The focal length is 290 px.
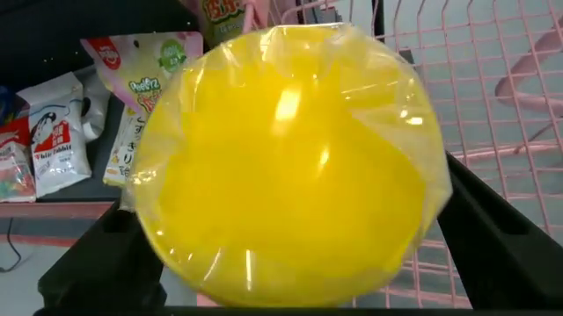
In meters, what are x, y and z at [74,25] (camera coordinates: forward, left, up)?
(0.505, 0.361, 0.236)

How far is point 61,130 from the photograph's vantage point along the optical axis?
52.5 cm

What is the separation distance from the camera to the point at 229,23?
37.3 centimetres

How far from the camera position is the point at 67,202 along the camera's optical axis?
1.752 ft

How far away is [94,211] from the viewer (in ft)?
1.733

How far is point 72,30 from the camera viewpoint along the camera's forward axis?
0.517 m

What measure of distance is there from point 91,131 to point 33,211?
0.221m

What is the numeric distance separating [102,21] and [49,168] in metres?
0.283

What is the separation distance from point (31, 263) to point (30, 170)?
0.907m

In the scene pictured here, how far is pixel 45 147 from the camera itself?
538mm

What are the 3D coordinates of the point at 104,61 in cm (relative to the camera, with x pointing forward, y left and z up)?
(33.5, 20.4, 11.5)

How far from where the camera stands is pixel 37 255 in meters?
1.180

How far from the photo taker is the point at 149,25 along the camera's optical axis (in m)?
0.489

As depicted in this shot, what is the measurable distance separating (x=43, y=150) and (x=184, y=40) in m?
0.454

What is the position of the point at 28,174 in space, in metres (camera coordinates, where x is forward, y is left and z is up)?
(0.564, 0.491, -0.030)

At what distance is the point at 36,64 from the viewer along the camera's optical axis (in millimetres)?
620

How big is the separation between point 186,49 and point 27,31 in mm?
475

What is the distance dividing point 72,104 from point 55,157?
103mm
